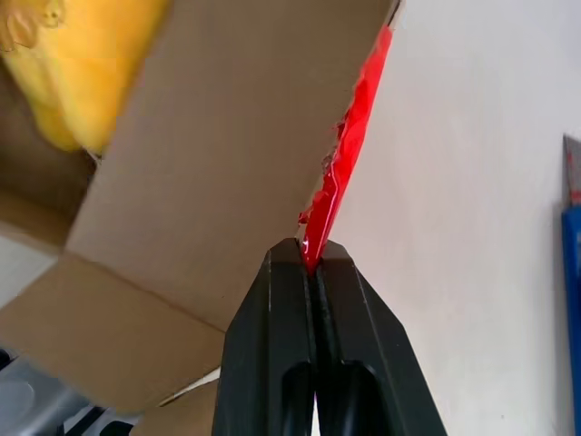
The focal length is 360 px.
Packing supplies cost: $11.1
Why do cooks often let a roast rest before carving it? Resting helps the meat hold on to more of its juices when it is cut.
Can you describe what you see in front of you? My black gripper is at a shiny red strip along the edge of an open cardboard box on a white surface. Something soft and yellow is inside the box at the upper left. A blue object with a metal blade-like tip is partly visible at the right edge.
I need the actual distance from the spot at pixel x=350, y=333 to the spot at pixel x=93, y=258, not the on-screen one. 12.5 cm.
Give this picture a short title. Gripper at a Box's Red Edge
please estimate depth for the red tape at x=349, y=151 7.8 cm.
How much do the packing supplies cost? $11.1
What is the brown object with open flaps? A cardboard box.
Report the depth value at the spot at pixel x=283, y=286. 6.8 cm.
